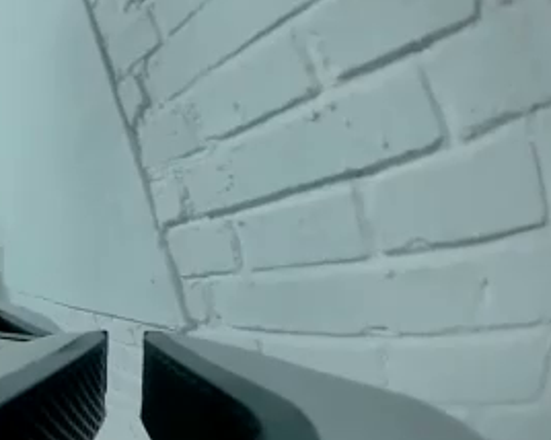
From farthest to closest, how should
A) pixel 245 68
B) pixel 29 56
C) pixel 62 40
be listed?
pixel 29 56 > pixel 62 40 > pixel 245 68

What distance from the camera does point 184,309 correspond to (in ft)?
1.205

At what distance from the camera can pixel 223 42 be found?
0.259 m

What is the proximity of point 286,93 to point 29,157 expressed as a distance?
0.582 metres

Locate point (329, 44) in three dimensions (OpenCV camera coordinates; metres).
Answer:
(0.048, -0.126, 0.224)

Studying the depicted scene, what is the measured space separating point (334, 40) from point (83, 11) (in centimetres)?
35.8

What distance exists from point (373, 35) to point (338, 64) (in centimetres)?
3.2

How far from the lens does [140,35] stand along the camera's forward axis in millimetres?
295

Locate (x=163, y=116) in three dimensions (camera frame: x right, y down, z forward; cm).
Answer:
(-11.5, -11.4, 31.2)

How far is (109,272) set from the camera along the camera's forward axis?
0.433 meters

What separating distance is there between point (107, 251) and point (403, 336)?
388 millimetres

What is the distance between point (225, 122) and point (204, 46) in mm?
77

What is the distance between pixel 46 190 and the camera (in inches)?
19.39

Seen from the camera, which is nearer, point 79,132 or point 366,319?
point 366,319

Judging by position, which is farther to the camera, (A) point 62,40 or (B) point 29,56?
(B) point 29,56

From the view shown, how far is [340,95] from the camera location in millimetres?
234

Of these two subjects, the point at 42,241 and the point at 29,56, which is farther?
the point at 42,241

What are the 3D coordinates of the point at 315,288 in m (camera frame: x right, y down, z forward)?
(0.036, 0.059, 0.284)

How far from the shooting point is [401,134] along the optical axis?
8.81 inches

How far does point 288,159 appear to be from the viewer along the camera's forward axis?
266 millimetres

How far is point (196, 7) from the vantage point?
0.846 feet

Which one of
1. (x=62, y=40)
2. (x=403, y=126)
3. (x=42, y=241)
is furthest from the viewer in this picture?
(x=42, y=241)

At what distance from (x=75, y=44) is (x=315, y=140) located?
384mm
